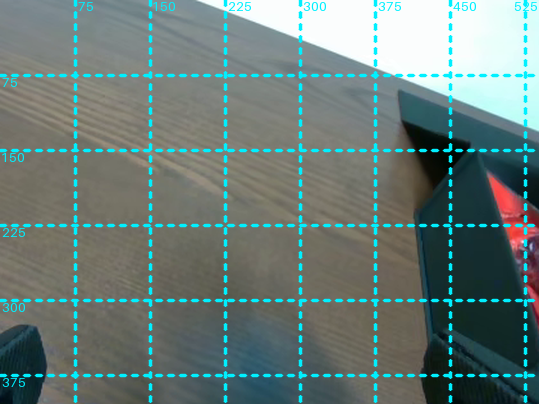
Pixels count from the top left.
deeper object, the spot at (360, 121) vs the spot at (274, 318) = the spot at (360, 121)
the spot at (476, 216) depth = 29.9 cm
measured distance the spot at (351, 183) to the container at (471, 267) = 13.5 cm
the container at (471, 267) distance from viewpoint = 28.2 cm
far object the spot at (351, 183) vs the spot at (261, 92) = the spot at (261, 92)
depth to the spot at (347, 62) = 57.1 cm
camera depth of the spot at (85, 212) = 26.9 cm
